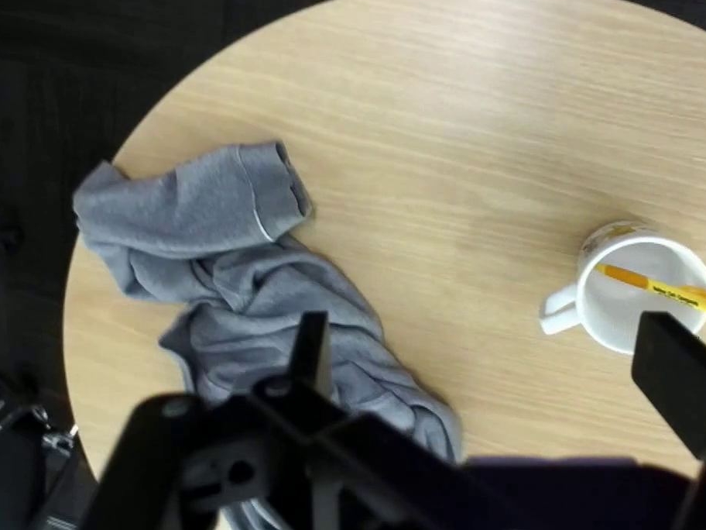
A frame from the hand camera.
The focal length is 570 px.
Operator: depth of pixel x=410, y=80
Report lengths in centimetres.
Robot: Roughly 49.9 centimetres from the viewpoint.
Operator: distance from pixel x=62, y=402 to pixel x=399, y=38, in centimetres?
Robot: Just about 170.7 centimetres.
Operator: Guess how far pixel x=569, y=404 is from the lens. Report lengths in centimetres.
Robot: Somewhere near 56.0 centimetres.
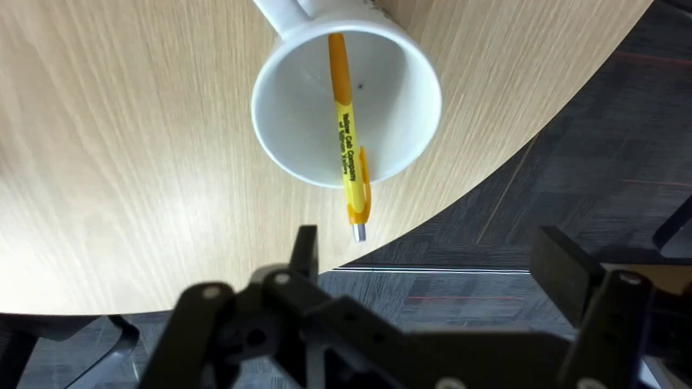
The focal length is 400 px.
Operator: depth of pixel x=478, y=236
Report lengths in centimetres.
Robot: Roughly 163.7 centimetres from the viewpoint.
Operator: distance from pixel x=217, y=133 to pixel x=636, y=85, in centimetres?
Robot: Just about 134.5 centimetres.
Operator: Guess how far pixel x=217, y=133 is from the lens. Report lengths in centimetres.
Robot: Somewhere near 30.4 centimetres.
